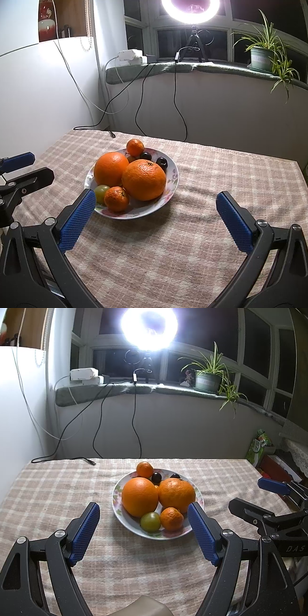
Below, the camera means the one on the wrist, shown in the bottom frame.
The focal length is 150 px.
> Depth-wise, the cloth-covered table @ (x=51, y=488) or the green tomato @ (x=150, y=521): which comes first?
the green tomato
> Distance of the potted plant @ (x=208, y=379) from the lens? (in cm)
58.8 centimeters
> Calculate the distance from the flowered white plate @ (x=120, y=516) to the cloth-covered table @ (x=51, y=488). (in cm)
19.8 centimeters
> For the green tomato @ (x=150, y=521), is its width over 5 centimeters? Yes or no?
no
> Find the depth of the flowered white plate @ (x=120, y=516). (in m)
0.231 meters
